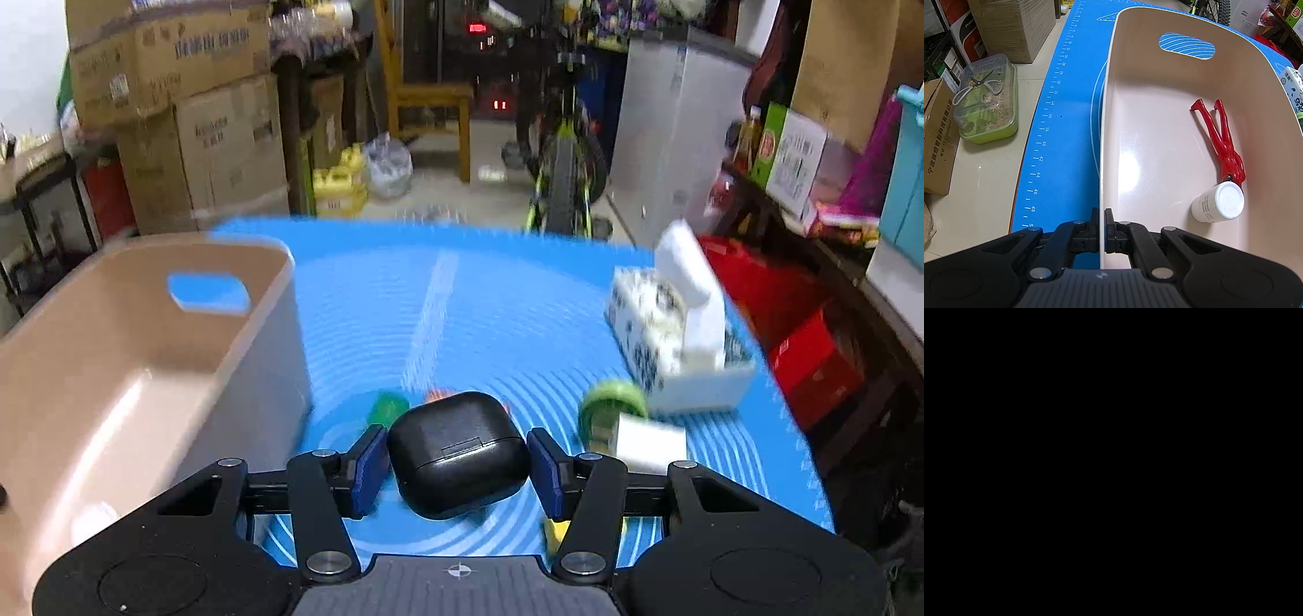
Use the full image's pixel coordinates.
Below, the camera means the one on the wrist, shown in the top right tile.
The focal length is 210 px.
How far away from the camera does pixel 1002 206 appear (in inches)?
24.37

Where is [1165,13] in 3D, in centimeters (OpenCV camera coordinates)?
(6.2, -16.3, 19.6)

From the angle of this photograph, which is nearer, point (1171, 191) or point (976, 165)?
point (1171, 191)

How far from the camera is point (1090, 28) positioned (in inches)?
13.42

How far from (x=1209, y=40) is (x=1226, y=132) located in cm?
12.4

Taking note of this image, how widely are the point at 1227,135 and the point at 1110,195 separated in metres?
0.17

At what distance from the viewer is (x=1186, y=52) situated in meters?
0.34

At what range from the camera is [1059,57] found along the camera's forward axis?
302 mm

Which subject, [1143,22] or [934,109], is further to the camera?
[934,109]

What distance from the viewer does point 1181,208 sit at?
22.4 cm

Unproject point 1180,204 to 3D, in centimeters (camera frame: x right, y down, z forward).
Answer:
(7.7, 5.6, 22.5)

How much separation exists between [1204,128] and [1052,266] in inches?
10.53

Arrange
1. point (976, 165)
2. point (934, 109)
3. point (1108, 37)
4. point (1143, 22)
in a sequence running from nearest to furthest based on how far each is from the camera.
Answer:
point (1143, 22)
point (1108, 37)
point (934, 109)
point (976, 165)

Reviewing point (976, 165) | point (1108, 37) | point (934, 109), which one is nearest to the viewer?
point (1108, 37)

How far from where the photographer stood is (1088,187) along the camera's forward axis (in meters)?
0.23

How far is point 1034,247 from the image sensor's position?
0.07 metres

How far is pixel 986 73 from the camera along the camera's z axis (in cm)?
62.6

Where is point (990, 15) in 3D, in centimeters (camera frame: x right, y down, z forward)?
(-49.1, -57.9, 60.3)

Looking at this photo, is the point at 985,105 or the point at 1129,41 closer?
the point at 1129,41

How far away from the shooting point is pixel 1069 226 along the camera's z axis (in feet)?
0.30

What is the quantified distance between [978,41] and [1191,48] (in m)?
0.94

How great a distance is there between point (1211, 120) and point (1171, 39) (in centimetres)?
20.4

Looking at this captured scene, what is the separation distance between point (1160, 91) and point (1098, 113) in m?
0.10
